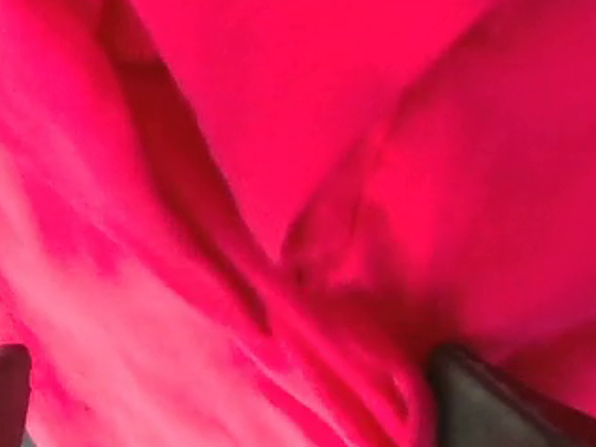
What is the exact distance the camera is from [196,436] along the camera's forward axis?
182 mm

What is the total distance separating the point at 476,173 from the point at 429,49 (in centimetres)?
2.2

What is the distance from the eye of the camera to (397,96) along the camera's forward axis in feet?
0.410

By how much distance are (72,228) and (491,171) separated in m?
0.089

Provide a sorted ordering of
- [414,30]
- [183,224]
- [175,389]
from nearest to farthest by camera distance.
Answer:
1. [414,30]
2. [183,224]
3. [175,389]

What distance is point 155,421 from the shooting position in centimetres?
18.5

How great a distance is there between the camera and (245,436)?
174 mm

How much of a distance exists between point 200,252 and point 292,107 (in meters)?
0.034

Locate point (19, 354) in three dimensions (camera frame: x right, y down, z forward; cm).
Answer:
(-5.4, 2.5, 13.8)

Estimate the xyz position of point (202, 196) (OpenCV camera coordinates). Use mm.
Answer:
(-18, -5, 141)

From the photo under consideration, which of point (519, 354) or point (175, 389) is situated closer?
point (519, 354)

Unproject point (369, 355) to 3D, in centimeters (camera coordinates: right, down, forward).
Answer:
(1.4, 2.5, 14.2)

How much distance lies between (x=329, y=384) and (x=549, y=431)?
0.177 ft

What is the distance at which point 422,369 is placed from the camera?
5.62 inches

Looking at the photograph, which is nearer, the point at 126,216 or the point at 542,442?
the point at 542,442

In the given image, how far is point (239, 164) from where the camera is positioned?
133 mm

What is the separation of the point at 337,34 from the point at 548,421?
0.221ft

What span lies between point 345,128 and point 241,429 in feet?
0.271

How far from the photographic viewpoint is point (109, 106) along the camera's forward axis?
0.447 feet

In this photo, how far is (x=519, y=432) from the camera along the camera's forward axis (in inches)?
4.09

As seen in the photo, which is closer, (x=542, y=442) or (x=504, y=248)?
(x=542, y=442)

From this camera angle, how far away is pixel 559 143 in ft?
0.399

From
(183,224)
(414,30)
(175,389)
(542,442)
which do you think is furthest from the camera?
(175,389)
